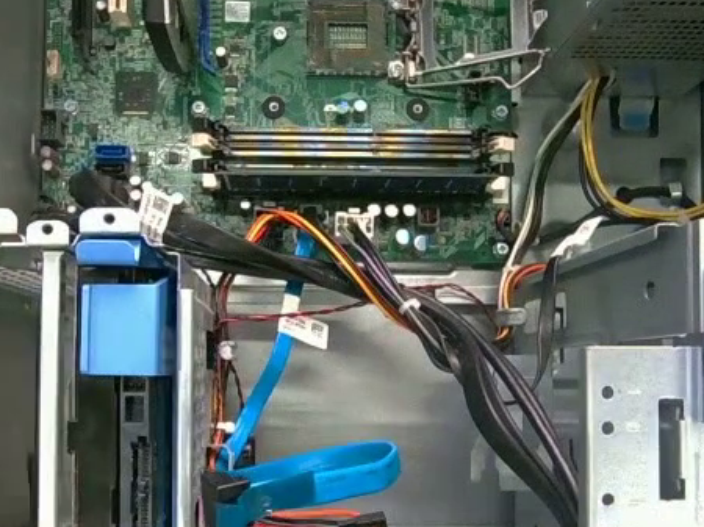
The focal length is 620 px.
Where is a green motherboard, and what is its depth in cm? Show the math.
Position in the image: (294, 49)
Edges: (44, 111), (510, 119)
Span in pixels = √((510 − 44)² + (119 − 111)²) = 466 px
True span ≈ 23.9 cm
Depth = focal length × true span / span in pixels = 620 × 23.9 / 466 = 31.8 cm
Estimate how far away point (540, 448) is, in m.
0.223
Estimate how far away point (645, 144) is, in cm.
33.3
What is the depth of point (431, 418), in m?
0.336
